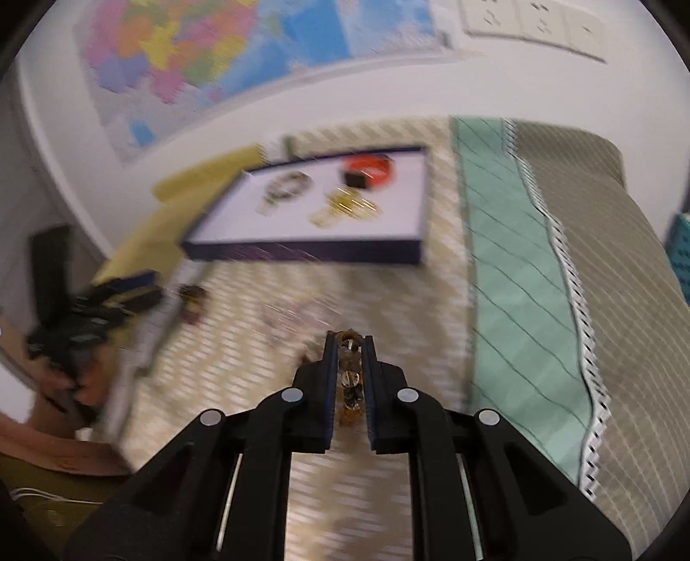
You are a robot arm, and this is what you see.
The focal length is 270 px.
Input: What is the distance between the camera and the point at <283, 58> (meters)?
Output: 0.32 meters from the camera.
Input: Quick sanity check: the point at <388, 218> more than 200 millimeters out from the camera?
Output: Yes.
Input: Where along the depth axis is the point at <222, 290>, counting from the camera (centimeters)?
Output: About 25 centimeters from the camera.
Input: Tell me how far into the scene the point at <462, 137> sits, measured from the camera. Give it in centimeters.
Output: It's 34 centimeters away.
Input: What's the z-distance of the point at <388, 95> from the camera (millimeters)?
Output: It's 342 millimeters away.
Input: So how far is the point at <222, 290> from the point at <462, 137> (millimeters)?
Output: About 392 millimeters.
